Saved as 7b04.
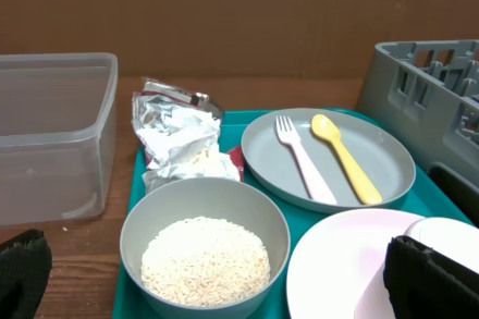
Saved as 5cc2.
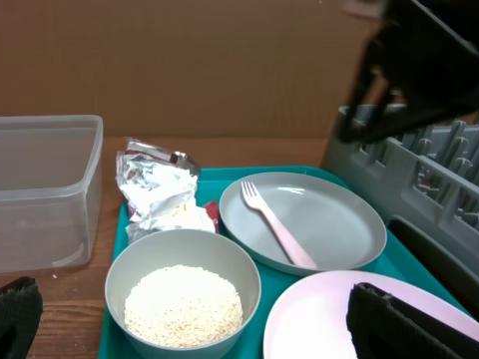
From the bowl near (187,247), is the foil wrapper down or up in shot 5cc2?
Up

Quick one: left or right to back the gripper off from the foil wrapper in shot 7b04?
Right

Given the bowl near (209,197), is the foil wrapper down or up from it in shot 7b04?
Up

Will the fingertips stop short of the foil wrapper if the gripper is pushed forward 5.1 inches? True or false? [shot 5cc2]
True

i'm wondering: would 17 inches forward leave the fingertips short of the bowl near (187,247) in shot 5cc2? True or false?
False

